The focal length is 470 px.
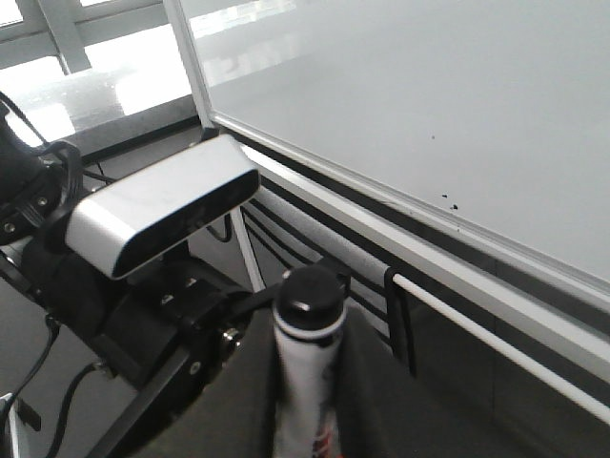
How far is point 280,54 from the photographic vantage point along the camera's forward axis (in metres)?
0.491

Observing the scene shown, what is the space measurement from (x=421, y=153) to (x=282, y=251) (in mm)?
388

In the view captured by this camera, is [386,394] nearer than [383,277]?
Yes

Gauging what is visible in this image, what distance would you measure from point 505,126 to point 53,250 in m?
0.258

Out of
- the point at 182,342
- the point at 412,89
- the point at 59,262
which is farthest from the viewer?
the point at 412,89

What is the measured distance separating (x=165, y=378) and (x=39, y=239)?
0.108 meters

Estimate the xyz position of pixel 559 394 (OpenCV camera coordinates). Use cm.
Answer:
(19.5, 13.7, 36.8)

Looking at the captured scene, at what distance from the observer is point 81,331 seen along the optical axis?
216mm

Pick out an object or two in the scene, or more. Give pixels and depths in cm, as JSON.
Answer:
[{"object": "whiteboard", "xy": [429, 86], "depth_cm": 32.6}, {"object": "white marker", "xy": [307, 383], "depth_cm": 9.2}]

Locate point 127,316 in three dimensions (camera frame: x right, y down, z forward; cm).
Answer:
(-8.0, 4.3, 20.6)

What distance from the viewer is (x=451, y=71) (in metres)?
0.304

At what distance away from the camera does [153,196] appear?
178mm

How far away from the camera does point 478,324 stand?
41.2 centimetres

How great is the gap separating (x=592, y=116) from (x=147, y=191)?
219mm

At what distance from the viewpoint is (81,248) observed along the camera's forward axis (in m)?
0.183

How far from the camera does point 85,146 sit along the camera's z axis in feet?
2.447

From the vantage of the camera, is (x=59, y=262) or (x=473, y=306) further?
(x=473, y=306)

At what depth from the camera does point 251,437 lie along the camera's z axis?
0.214 ft
